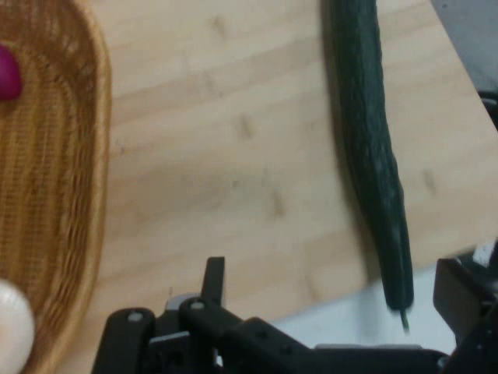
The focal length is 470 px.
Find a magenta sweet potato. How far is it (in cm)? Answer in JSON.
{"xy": [8, 75], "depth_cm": 37.7}
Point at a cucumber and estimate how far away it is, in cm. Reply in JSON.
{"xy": [374, 149], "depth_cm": 36.2}
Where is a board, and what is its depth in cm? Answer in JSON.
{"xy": [233, 155], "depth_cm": 39.2}
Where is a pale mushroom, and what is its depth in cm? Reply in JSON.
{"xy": [15, 324], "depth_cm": 30.0}
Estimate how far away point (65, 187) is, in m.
0.376
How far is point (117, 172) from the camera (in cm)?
38.8
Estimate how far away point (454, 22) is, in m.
1.131
